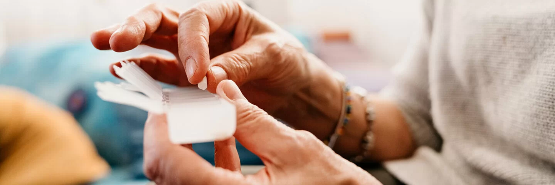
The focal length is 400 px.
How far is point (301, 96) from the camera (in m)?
0.288
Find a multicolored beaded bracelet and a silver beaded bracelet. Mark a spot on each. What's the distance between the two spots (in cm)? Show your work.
Multicolored beaded bracelet: pixel (342, 118), depth ≈ 30.5 cm
Silver beaded bracelet: pixel (369, 123), depth ≈ 31.8 cm
Gap in the image plane ≈ 2.4 cm
Depth gap = 31.8 − 30.5 = 1.3 cm
Distance = √(gap in the image plane² + depth gap²) = √(2.4² + 1.3²) = 2.7 cm
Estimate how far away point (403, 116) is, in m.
0.336
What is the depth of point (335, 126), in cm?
30.5
